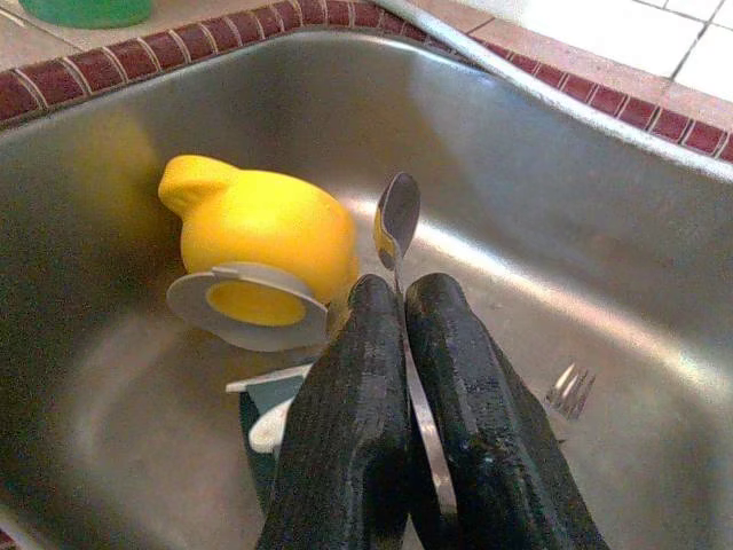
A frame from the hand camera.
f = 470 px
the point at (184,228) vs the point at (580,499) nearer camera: The point at (580,499).
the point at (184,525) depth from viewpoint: 22.0cm.
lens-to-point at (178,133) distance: 24.0cm.
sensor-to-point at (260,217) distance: 23.8cm.
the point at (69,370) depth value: 23.4cm.
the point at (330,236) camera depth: 26.0cm.
